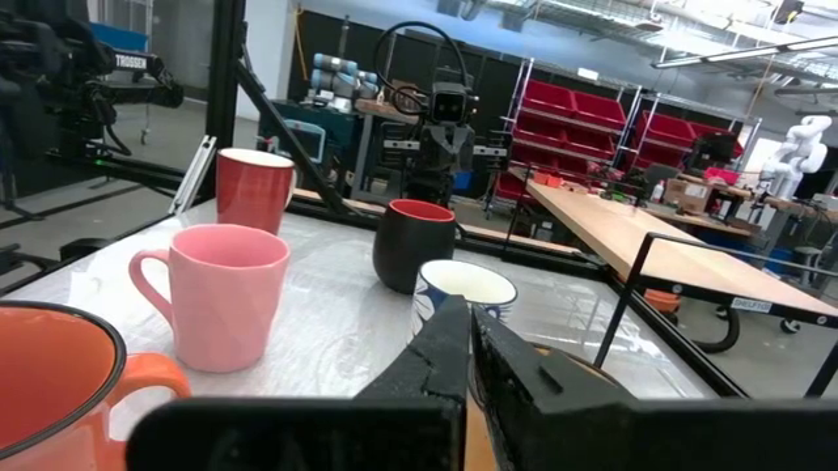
tool-frame up/down offset to the orange mug at pixel (71, 373) (millimeters; count up as positive): -81
the pink mug at pixel (216, 288) offset left or right (millimeters; use signs: + is right): -157
sideways alignment to the orange mug at pixel (71, 373) (millimeters; positive means right): -185
